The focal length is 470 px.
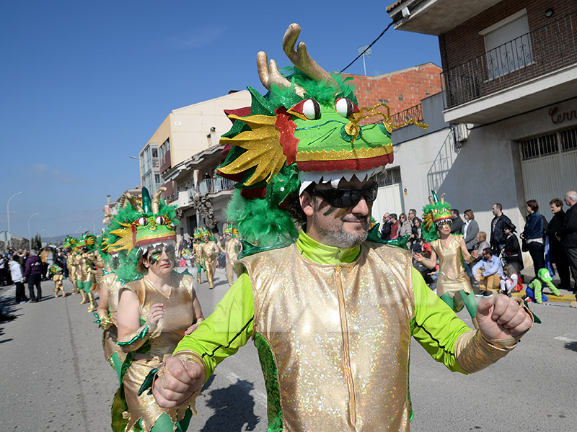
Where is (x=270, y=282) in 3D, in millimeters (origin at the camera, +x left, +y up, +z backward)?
(75, -284, -2012)

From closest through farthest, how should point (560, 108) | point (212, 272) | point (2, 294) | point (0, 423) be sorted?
point (0, 423) → point (560, 108) → point (212, 272) → point (2, 294)

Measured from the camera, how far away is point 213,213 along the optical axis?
32447 mm

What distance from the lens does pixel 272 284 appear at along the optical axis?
6.59ft

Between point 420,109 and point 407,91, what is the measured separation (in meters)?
3.65

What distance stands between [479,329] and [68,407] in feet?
18.5

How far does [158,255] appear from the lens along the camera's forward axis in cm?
423

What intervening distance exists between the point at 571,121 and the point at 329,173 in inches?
450

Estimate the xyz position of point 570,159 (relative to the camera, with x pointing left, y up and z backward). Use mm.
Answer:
(-6942, 1396, -11482)

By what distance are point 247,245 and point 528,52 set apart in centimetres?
1234

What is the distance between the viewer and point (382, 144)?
1.99m

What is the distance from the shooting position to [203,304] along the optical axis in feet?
40.1

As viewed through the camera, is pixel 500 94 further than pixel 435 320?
Yes

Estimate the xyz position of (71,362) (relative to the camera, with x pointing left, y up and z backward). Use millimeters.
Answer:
(3678, -2492, -8116)

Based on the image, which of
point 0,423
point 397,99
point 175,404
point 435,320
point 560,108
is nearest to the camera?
point 175,404

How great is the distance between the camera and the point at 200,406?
5413mm

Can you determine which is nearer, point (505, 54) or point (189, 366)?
point (189, 366)

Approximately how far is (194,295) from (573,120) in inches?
418

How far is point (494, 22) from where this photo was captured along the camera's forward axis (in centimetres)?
1273

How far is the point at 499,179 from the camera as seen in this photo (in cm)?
1309

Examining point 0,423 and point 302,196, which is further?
point 0,423

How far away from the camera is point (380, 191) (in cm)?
1789

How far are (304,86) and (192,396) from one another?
4.75 feet
